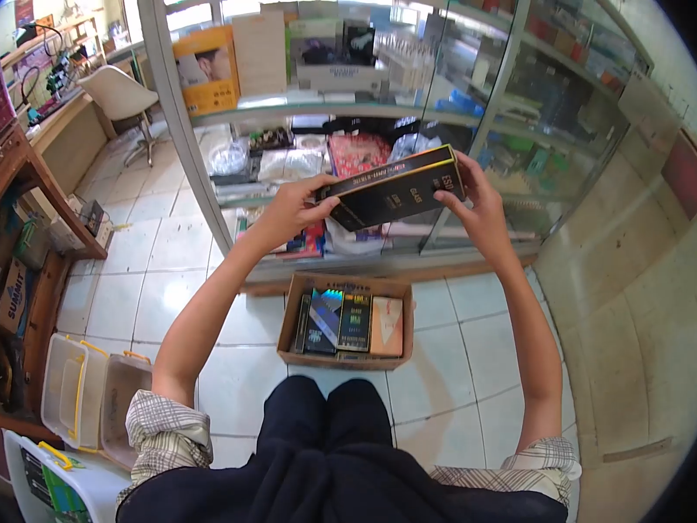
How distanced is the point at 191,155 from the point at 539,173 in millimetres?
1012

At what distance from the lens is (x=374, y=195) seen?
318 mm

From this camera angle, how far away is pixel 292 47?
40.4cm

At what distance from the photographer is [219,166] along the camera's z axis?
21.68 inches

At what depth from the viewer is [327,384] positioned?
726mm

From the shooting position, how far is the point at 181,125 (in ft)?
1.105

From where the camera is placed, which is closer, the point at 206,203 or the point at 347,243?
the point at 206,203

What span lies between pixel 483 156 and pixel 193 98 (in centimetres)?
71.8

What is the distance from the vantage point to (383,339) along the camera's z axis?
760 mm

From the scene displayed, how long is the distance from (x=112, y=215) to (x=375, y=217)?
1.625 metres

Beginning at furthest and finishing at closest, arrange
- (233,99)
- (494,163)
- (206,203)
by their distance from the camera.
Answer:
(494,163) > (206,203) > (233,99)

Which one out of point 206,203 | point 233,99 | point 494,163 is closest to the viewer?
point 233,99

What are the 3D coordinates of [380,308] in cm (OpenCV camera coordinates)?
(9.8, 14.5, 81.4)

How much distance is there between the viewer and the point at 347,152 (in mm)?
657

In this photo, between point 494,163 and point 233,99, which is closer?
point 233,99

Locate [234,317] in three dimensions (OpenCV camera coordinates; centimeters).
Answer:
(-39.4, 19.7, 86.0)

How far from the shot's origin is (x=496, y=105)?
409mm

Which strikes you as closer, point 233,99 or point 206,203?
point 233,99

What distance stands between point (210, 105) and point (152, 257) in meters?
0.882

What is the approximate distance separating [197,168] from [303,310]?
0.518m

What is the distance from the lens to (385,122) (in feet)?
2.268

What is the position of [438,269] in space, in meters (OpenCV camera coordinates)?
(0.334, 0.033, 0.955)

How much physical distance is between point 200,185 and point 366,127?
0.491 m
